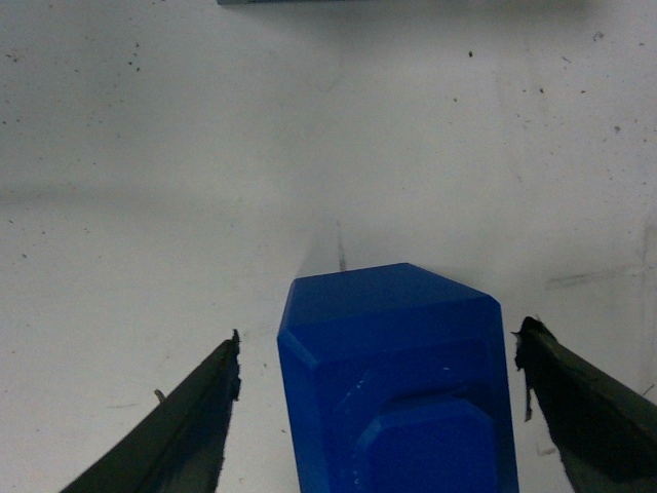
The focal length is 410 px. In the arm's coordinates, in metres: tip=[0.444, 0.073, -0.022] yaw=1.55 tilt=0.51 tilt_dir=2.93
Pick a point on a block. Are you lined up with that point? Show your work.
Block: at (395, 381)
Where the gripper would land: (361, 343)
Error right in the picture ≈ 0.001 m
Error up in the picture ≈ 0.000 m
Picture right, in the arm's axes = (cos(yaw), sin(yaw)) = (cos(1.55), sin(1.55)) = (0.021, 1.000)
Picture up, in the arm's axes = (-sin(yaw), cos(yaw)) = (-1.000, 0.021)
Move = error right × picture right + error up × picture up = 0.001 × (0.021, 1.000) + 0.000 × (-1.000, 0.021) = (0.000, 0.001) m
New position = tip + move = (0.444, 0.073) + (0.000, 0.001) = (0.444, 0.074) m
Length of the move = √(0.000² + 0.001²) = 0.001 m
Lined up (within 0.02 m)? 0.001 < 0.02, so yes
